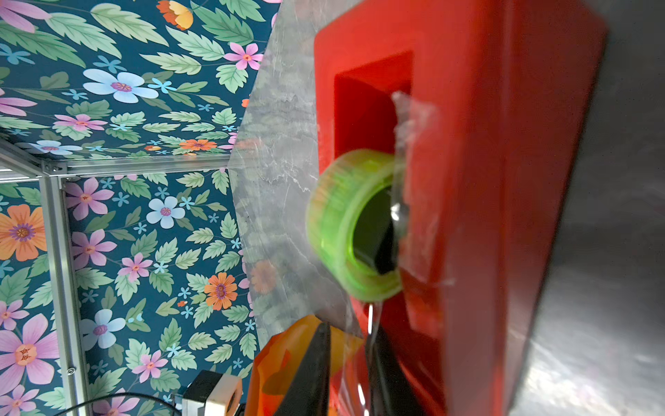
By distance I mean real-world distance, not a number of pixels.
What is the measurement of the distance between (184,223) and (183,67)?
0.485 m

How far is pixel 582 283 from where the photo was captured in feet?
0.262

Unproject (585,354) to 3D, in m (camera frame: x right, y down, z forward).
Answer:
(0.084, 0.051, 0.082)

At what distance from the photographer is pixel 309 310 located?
303 millimetres

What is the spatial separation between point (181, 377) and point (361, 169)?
87.7 centimetres

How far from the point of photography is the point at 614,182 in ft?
0.232

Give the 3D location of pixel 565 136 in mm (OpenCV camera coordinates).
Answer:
(64, -18, 68)

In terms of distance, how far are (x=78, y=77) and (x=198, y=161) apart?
38.6 centimetres

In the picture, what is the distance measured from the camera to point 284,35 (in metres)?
0.251

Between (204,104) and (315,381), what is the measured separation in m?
0.533

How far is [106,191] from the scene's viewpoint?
0.613m

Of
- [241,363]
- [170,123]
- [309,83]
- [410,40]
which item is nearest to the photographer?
[410,40]

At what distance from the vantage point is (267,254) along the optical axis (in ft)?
1.465

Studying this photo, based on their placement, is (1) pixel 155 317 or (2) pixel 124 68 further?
(1) pixel 155 317

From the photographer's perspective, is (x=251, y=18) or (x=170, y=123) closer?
(x=251, y=18)

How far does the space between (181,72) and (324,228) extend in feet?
1.459

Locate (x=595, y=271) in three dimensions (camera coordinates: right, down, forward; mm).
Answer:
(82, 22, 77)

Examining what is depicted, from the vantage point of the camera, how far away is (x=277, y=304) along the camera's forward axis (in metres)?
0.436

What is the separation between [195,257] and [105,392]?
1.093 feet

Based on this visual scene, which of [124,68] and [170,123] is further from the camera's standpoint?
[170,123]

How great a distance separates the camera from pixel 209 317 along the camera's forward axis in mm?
695

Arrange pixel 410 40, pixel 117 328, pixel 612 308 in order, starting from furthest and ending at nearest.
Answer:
pixel 117 328, pixel 612 308, pixel 410 40

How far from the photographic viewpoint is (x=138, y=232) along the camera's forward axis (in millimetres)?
636
